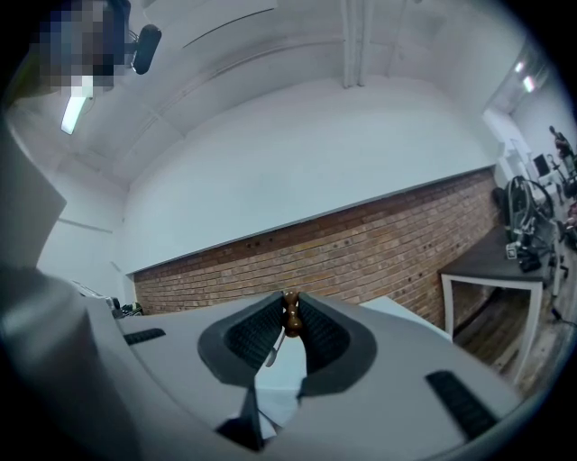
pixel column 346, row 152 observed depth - 88 centimeters.
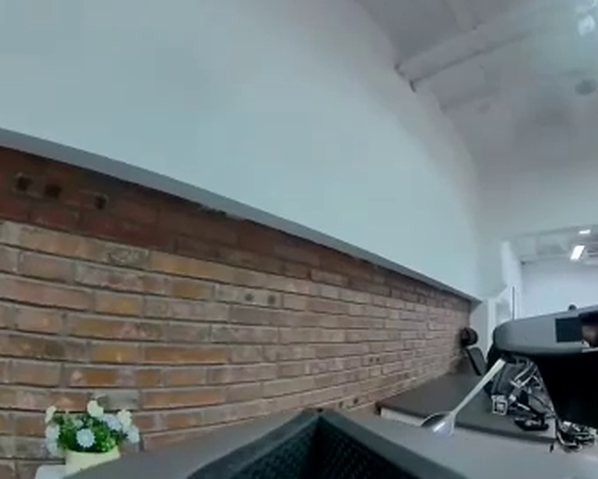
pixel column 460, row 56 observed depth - 140 centimeters.
